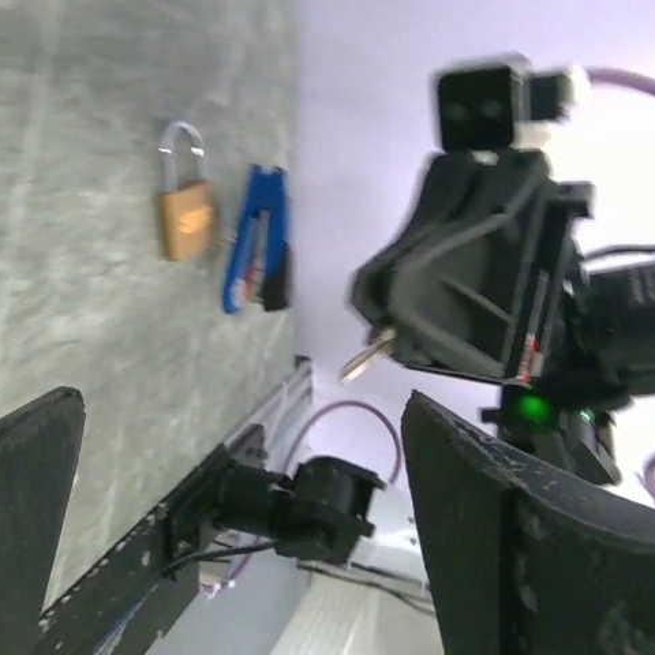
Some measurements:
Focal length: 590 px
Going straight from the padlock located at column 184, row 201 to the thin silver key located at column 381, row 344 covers 25.3 centimetres.
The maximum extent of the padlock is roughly 10.2 centimetres.
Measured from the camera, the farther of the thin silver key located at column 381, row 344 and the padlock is the padlock.
